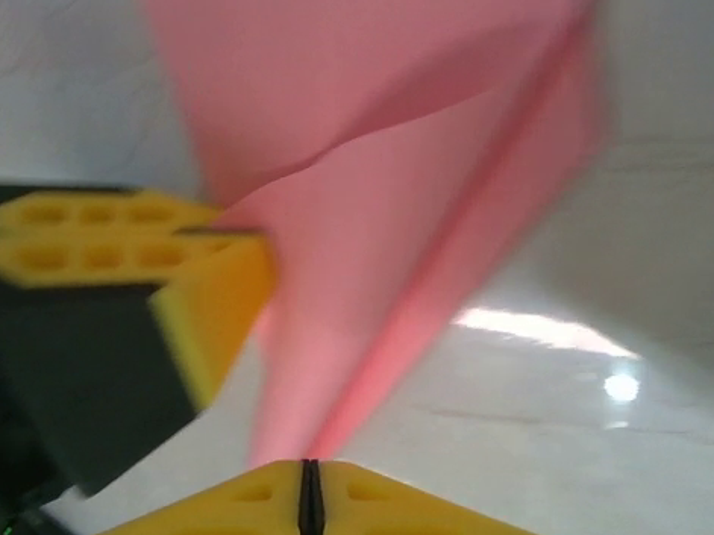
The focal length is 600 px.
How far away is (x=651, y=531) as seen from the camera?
4.57 inches

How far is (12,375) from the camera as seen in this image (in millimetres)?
107

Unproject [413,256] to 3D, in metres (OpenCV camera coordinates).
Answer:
(0.012, -0.002, 0.127)

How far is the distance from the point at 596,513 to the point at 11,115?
0.742 ft

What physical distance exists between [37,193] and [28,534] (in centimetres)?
30.6

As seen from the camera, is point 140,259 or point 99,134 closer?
point 140,259

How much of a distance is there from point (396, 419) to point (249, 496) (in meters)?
0.074

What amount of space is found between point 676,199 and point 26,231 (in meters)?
0.125

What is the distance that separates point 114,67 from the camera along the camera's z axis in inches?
6.53

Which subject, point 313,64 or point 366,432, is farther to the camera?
point 366,432

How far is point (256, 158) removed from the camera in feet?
0.474

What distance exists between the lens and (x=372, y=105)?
120 millimetres

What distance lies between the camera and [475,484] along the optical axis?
138 millimetres

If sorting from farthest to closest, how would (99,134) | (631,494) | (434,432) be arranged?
(99,134), (434,432), (631,494)

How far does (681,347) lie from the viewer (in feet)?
0.334

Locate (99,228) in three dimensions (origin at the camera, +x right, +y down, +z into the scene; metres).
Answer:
(-0.060, -0.009, 0.133)

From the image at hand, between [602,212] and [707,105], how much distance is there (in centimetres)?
2.1

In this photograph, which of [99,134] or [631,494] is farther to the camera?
[99,134]

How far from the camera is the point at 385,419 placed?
0.148 metres

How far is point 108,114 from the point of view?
17.5cm

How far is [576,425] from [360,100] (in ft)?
0.251

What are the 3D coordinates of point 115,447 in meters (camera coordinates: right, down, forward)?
(-0.053, 0.040, 0.127)

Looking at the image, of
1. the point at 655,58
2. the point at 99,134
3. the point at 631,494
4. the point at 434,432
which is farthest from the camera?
the point at 99,134
